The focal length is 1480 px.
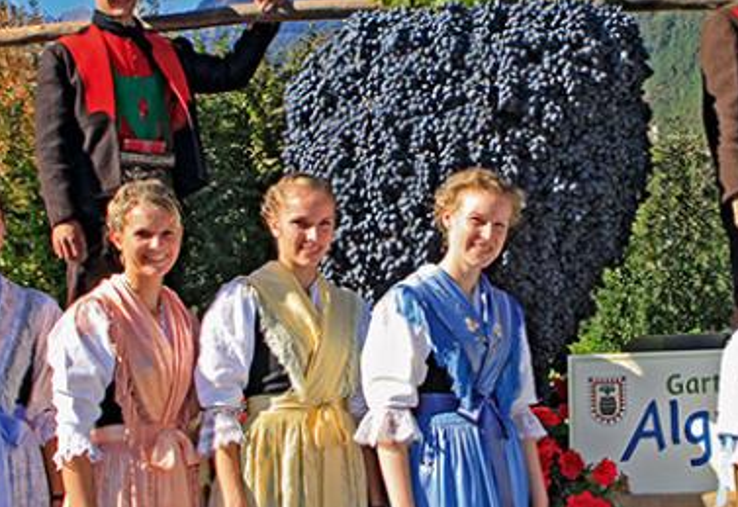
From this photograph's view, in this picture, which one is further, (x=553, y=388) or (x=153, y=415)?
(x=553, y=388)

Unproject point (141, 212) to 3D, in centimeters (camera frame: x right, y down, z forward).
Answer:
(-56, -10, 374)

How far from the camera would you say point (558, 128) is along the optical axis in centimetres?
429

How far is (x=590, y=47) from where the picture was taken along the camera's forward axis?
14.1 feet

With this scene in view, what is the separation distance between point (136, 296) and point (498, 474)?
1.01 meters

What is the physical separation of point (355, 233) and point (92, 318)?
3.26 feet

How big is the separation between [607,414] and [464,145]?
0.90m

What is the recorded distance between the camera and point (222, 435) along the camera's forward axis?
357 centimetres

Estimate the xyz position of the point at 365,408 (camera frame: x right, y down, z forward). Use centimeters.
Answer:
(-1, 38, 372)

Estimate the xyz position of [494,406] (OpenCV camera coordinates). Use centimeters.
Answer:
(31, 38, 371)

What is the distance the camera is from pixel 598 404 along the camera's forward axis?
170 inches

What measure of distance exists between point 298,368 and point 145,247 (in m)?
0.48

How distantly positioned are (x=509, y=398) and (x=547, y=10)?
4.18 ft

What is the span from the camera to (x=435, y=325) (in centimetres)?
364

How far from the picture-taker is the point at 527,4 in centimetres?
440

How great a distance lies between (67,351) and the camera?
3.62 metres

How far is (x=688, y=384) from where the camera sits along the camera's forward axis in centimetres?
429

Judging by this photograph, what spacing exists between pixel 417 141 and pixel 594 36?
24.1 inches

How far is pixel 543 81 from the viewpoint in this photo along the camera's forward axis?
4276 mm

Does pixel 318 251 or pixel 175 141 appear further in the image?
pixel 175 141

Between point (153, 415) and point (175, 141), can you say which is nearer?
point (153, 415)
